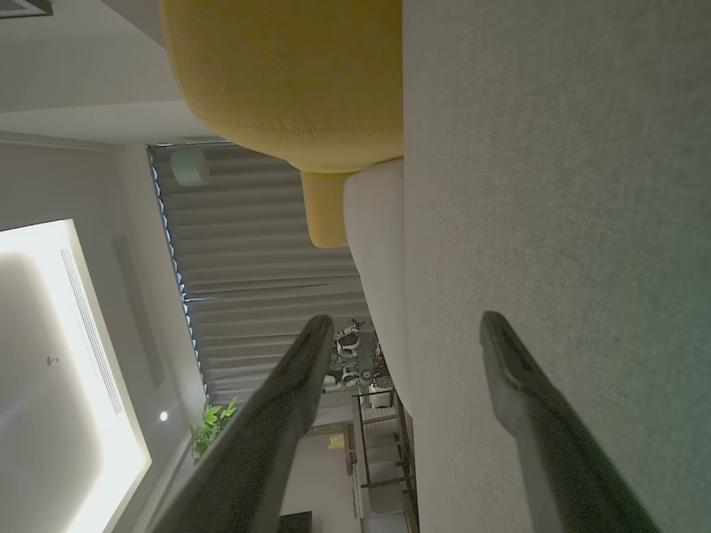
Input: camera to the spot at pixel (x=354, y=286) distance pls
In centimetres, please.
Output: About 400.0 centimetres from the camera.
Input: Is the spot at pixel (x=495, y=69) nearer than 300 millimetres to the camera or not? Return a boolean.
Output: True
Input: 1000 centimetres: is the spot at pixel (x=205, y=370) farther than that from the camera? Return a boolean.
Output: False
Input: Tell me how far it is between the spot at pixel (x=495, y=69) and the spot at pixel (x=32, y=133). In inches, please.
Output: They're about 126.2 inches apart.
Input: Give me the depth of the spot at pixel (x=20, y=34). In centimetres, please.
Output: Estimated at 162.0 centimetres.
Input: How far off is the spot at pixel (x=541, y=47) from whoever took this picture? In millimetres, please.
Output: Its depth is about 134 millimetres.
